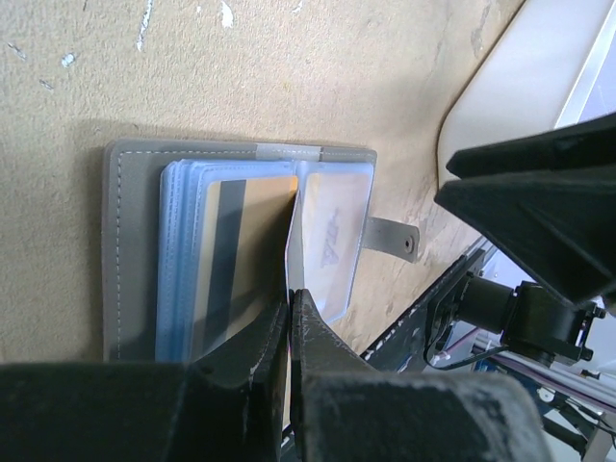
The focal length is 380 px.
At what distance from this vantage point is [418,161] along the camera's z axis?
288 mm

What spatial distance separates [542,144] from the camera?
177mm

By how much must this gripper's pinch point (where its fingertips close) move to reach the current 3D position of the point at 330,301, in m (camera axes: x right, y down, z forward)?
(0.018, 0.014, 0.067)

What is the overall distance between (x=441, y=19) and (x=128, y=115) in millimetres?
227

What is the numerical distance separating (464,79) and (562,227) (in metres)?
0.204

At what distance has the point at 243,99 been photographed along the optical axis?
5.45 inches

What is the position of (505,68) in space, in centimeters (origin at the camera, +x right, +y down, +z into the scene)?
(16.2, -13.9, 31.2)

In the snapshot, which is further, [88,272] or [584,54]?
[584,54]

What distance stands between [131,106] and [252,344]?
0.248ft

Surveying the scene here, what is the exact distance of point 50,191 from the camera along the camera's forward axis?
0.318ft

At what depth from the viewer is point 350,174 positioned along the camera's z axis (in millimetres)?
193

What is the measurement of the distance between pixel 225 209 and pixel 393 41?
0.497 feet

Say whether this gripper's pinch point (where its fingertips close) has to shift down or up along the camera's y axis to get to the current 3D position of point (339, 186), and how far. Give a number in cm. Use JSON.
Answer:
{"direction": "up", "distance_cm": 4.9}

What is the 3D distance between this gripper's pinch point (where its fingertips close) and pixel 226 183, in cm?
5.4

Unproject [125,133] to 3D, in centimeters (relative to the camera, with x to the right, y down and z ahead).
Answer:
(-5.4, -2.9, 10.8)

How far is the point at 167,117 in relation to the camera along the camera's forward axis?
117mm

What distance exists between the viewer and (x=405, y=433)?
0.030 meters

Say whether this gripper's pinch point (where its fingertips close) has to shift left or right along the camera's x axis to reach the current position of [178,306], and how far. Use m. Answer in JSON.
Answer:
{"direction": "left", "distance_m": 0.035}

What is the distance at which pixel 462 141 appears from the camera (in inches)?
11.46

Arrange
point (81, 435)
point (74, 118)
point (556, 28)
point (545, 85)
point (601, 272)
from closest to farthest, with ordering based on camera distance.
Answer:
point (81, 435) < point (74, 118) < point (601, 272) < point (545, 85) < point (556, 28)

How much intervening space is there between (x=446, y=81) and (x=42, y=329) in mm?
292

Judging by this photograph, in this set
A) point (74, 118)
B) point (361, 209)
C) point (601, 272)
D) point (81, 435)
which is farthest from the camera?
point (361, 209)

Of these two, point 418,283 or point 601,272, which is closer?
point 601,272

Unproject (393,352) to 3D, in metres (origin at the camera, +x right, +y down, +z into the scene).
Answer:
(0.080, 0.118, 0.371)

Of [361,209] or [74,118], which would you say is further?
[361,209]

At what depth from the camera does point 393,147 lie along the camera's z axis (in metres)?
0.248

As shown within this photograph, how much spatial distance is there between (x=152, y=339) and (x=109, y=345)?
1.3 centimetres
